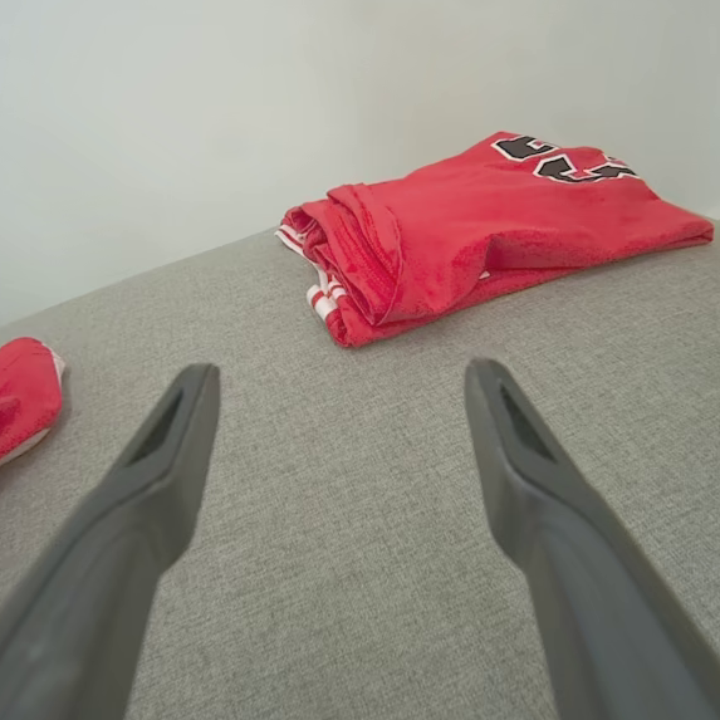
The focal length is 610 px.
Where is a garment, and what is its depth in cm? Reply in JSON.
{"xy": [522, 211], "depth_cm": 31.6}
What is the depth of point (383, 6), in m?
0.605
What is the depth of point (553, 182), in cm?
34.7
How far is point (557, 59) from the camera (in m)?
0.681
